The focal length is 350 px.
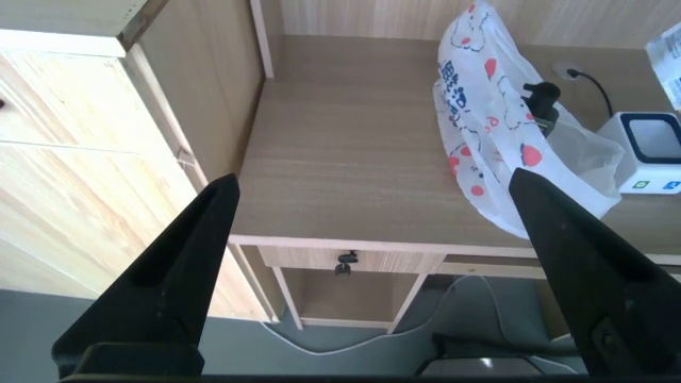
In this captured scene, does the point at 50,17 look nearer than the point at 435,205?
Yes

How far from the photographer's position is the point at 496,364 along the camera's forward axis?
100.4 centimetres

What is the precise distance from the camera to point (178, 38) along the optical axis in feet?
1.200

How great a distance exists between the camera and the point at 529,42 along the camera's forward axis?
704 millimetres

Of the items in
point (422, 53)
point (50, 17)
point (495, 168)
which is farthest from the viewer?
point (422, 53)

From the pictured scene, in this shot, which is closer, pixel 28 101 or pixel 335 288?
pixel 28 101

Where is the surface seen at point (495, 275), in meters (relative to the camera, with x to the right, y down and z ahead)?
(0.269, 0.130, 0.586)

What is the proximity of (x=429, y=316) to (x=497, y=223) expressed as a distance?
2.412ft

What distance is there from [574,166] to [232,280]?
2.124 feet

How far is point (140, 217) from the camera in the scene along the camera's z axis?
54.3cm

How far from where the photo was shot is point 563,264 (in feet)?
0.322

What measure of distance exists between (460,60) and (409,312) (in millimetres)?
810

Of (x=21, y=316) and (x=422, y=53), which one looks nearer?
(x=422, y=53)

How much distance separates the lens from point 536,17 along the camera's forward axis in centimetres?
66.1

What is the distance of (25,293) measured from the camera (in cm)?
118.3

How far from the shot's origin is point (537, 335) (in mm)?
1055

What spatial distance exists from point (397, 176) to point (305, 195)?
0.138 metres

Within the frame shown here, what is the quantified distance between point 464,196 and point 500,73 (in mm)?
168

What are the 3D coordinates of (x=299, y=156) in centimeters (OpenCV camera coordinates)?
(-5.2, -6.1, 54.3)

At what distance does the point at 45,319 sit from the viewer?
1.141 metres

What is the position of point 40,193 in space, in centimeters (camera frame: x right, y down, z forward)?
(-42.0, -0.6, 51.3)

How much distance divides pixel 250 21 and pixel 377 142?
27.5cm

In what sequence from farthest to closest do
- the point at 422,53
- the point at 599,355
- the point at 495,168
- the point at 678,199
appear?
1. the point at 422,53
2. the point at 678,199
3. the point at 495,168
4. the point at 599,355
